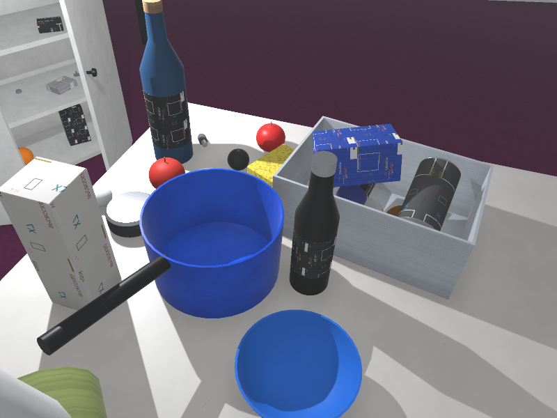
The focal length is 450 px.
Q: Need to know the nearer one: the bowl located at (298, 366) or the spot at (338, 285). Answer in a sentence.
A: Looking at the bowl located at (298, 366) and the spot at (338, 285), the camera sits closer to the bowl located at (298, 366).
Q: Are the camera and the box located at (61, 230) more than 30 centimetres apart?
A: Yep.
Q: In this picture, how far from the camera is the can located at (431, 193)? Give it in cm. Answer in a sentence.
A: The range from the camera to the can located at (431, 193) is 67.4 centimetres.
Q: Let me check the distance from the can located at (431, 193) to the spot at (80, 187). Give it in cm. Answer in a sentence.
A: The distance of the can located at (431, 193) from the spot at (80, 187) is about 48.3 centimetres.
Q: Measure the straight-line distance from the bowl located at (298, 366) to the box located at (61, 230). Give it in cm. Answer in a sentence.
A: The estimated distance from the box located at (61, 230) to the bowl located at (298, 366) is 33.6 centimetres.
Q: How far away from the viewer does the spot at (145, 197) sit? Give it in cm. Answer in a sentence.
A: The spot at (145, 197) appears at a camera distance of 76.8 centimetres.
